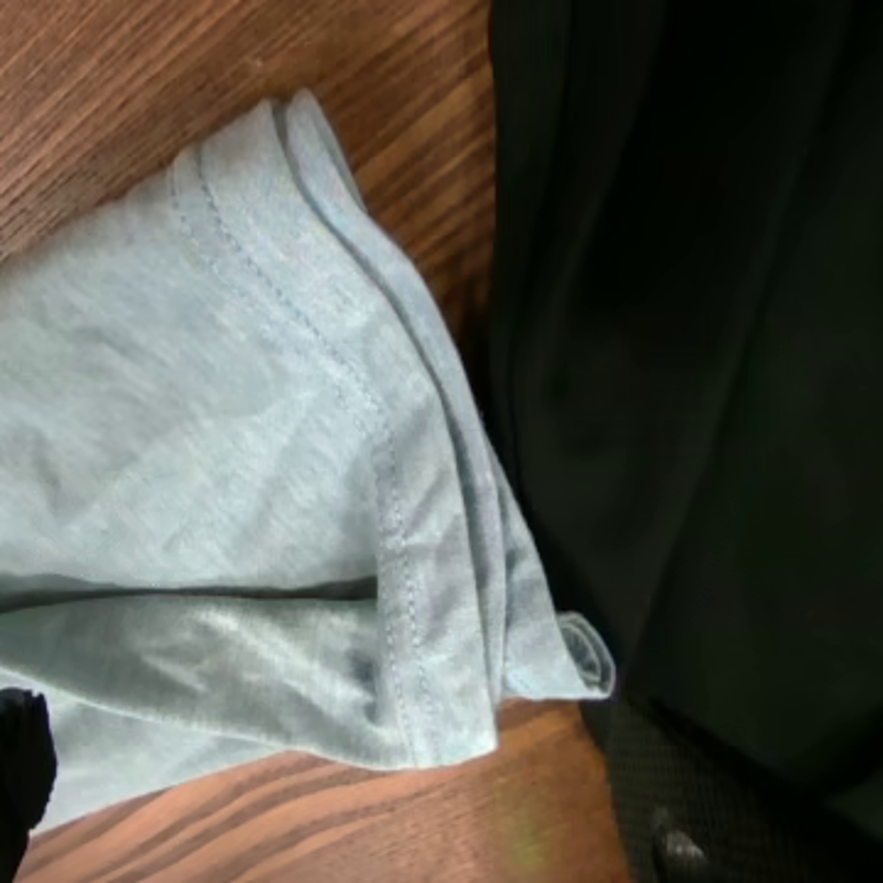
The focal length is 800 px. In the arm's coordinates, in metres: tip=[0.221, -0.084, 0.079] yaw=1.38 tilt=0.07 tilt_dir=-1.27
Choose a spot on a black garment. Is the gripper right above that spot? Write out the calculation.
Black garment: at (808, 351)
Where the gripper would land: (354, 432)
Error right in the picture: about 0.091 m
Error up in the picture: about 0.018 m
Picture right, in the arm's axes = (cos(yaw), sin(yaw)) = (cos(1.38), sin(1.38)) = (0.190, 0.982)
Picture up, in the arm's axes = (-sin(yaw), cos(yaw)) = (-0.982, 0.190)
Move = error right * picture right + error up * picture up = 0.091 * (0.190, 0.982) + 0.018 * (-0.982, 0.190) = (0.000, 0.093) m
New position = tip + move = (0.221, -0.084) + (0.000, 0.093) = (0.221, 0.009) m
Distance to move = sqrt(0.000^2 + 0.093^2) = 0.093 m
Lined up (within 0.02 m)? 0.093 >= 0.02, so no
